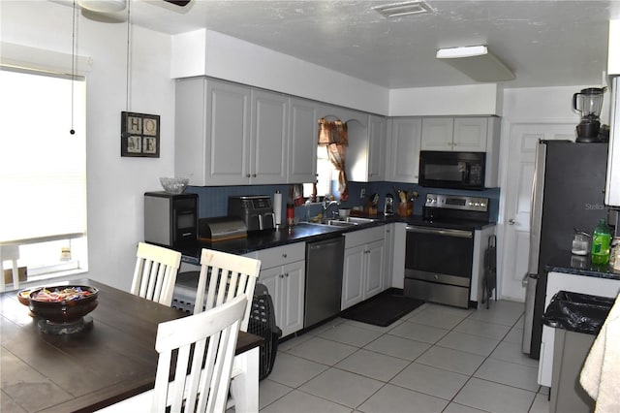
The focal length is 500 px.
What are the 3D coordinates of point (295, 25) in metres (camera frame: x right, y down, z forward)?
(-0.09, -1.21, 3.35)

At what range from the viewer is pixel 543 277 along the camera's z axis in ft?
12.9

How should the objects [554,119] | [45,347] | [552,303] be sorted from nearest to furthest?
[45,347] → [552,303] → [554,119]

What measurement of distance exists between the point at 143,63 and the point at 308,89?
1.53m

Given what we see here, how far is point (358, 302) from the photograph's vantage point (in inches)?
205

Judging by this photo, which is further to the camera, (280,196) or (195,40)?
(280,196)

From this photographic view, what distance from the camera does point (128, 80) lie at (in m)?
3.50

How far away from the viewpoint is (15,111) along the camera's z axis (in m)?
2.94

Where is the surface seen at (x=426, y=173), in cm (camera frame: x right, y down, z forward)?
(135, -39, 582)

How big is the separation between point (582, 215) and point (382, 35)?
6.65 feet

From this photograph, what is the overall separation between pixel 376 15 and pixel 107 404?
2570 millimetres

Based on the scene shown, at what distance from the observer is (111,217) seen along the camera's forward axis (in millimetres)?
3469

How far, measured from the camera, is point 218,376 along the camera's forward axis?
1734mm

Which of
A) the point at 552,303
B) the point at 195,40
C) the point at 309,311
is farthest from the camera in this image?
the point at 309,311

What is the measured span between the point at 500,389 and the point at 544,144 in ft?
6.11

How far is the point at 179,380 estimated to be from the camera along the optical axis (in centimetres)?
156

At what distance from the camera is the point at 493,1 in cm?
276

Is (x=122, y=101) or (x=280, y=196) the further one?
(x=280, y=196)

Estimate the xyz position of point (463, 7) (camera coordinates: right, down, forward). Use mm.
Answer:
(879, -1140, 2873)

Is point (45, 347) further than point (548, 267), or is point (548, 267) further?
point (548, 267)

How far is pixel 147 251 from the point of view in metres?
2.81

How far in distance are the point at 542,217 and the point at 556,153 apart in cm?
50

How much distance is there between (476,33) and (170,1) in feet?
7.32
